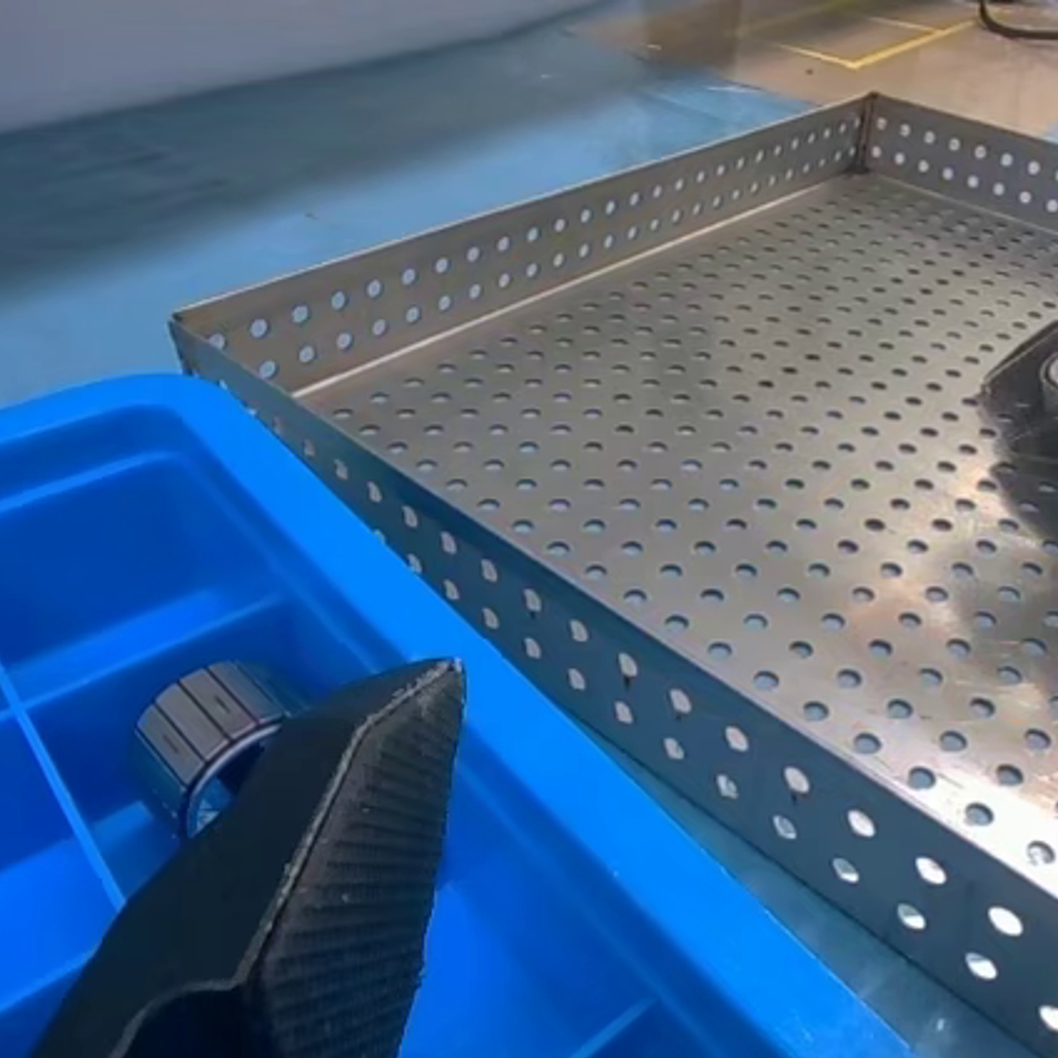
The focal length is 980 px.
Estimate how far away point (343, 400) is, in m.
0.33
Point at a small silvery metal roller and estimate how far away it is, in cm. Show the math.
Position in the image: (208, 724)
Endpoints: (150, 804), (259, 667)
Size in the image = √((259 − 150)² + (804 − 667)²) = 175 px
Actual size ≈ 3.0 cm
Depth = focal length × actual size / size in the image = 980 × 3.0 / 175 = 16.8 cm
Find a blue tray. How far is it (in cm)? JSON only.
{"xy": [620, 1034], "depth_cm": 13.3}
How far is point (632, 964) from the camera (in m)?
0.14
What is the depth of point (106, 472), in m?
0.21
